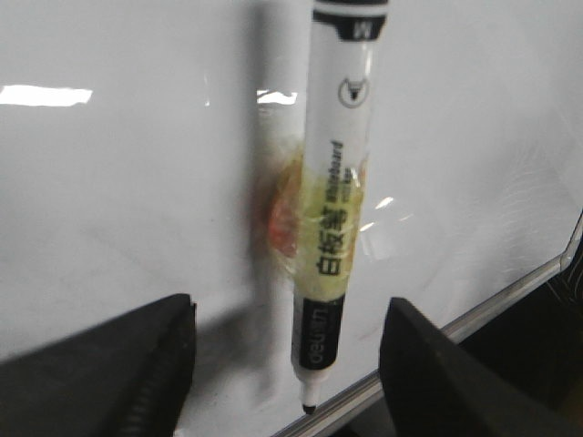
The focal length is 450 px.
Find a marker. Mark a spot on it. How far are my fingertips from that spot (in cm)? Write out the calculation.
Where the fingertips would meet: at (290, 327), depth ≈ 11.6 cm
Marker: at (347, 26), depth ≈ 8.2 cm
Forward = object depth - fingertip depth = 8.2 - 11.6 = -3.4 cm
Right of the fingertips ≈ 1.1 cm
Down from the fingertips ≈ -6.5 cm
Distance = sqrt(forward^2 + right^2 + down^2) = sqrt((-3.4)^2 + 1.1^2 + (-6.5)^2) = 7.4 cm
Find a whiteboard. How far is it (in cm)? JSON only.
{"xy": [134, 198], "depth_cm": 10.1}
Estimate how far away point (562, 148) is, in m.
0.29
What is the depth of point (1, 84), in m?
0.08
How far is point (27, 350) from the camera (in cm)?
9.8
